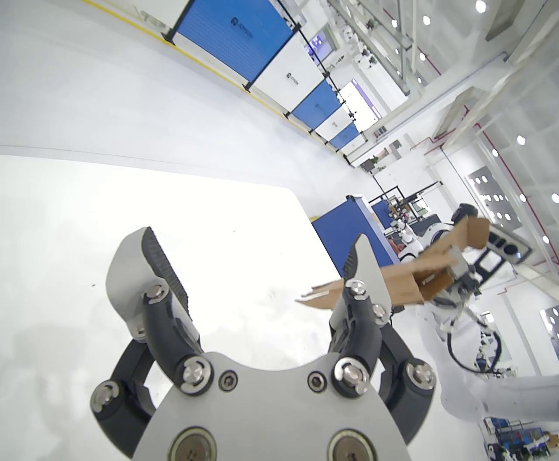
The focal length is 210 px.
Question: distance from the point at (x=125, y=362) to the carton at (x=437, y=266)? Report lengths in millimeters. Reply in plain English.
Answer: Approximately 290 mm.

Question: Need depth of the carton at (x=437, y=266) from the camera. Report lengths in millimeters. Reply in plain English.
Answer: I'd estimate 231 mm.

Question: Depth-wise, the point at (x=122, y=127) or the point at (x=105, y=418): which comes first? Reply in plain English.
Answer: The point at (x=105, y=418) sits closer.

